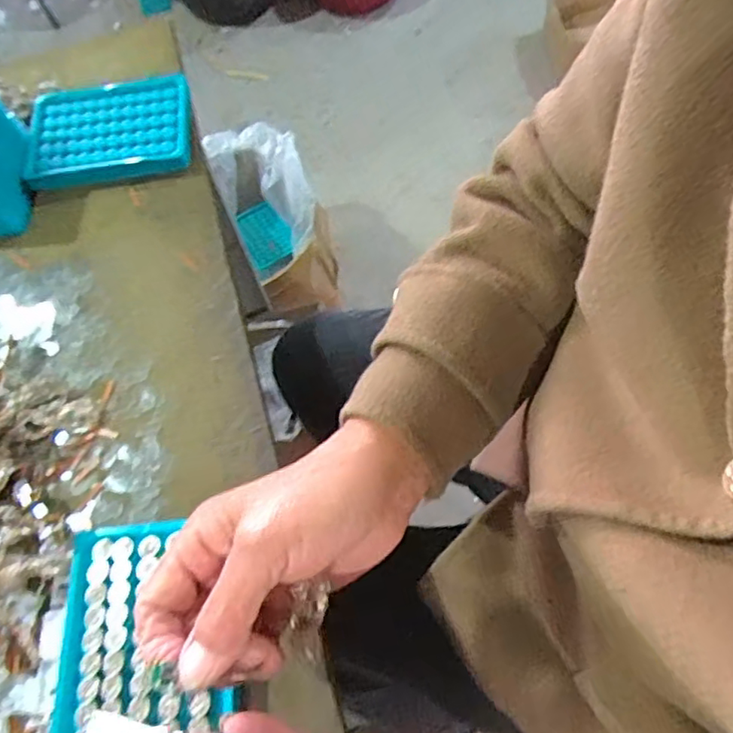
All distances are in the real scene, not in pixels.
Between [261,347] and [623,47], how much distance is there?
2.291 ft

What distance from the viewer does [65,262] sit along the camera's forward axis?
447 mm

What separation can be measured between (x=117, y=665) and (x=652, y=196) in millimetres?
330

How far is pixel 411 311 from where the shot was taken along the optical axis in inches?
11.56

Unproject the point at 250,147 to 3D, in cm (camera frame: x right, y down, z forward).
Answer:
(-20.6, -38.9, 103.8)

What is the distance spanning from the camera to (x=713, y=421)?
0.21 meters

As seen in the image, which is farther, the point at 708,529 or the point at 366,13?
the point at 366,13

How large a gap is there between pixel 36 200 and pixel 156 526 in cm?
30.5

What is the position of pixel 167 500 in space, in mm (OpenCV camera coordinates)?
(-124, 84, 363)

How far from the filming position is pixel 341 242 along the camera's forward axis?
130.8 cm

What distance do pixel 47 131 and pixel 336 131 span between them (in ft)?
3.47

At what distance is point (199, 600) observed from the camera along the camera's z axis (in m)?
0.26

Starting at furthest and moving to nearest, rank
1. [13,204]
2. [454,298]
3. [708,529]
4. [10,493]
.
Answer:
[13,204] → [10,493] → [454,298] → [708,529]

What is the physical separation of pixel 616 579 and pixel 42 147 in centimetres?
51.2

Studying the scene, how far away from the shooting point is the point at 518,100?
1.52m

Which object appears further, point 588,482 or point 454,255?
point 454,255

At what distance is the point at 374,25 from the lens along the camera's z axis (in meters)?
1.58

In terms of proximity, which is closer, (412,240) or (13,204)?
(13,204)

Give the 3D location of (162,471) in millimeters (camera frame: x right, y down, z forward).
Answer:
(-130, 67, 371)

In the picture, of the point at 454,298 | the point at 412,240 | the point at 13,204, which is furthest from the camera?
the point at 412,240

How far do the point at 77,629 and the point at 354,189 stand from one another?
1.17 m

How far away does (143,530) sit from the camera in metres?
0.34

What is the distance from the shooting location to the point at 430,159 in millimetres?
1374
